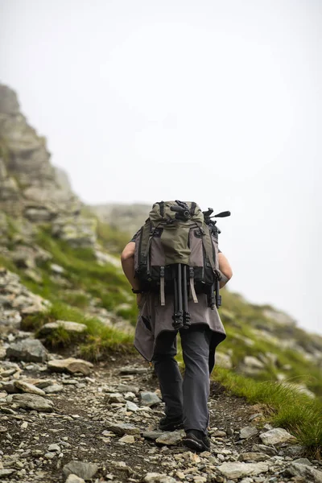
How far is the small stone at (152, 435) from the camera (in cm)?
531.6
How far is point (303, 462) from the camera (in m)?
4.48
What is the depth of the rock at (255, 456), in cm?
477.0
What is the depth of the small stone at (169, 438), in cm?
512.5
